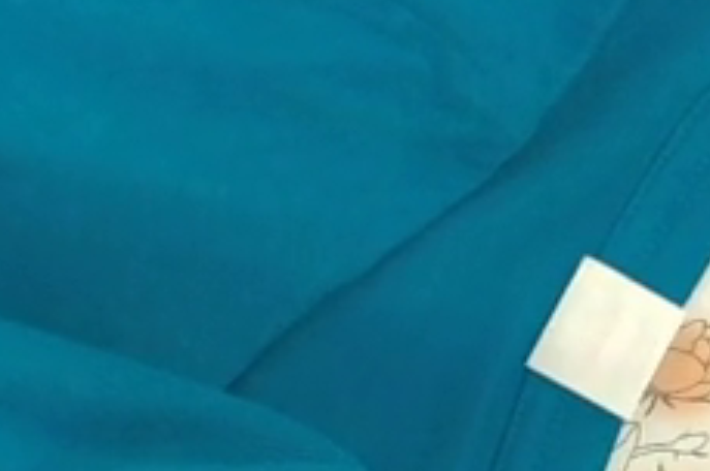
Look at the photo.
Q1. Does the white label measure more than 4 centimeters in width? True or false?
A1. False.

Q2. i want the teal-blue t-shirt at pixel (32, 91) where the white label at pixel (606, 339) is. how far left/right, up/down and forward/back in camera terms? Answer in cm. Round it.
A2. right 11 / down 5 / forward 2

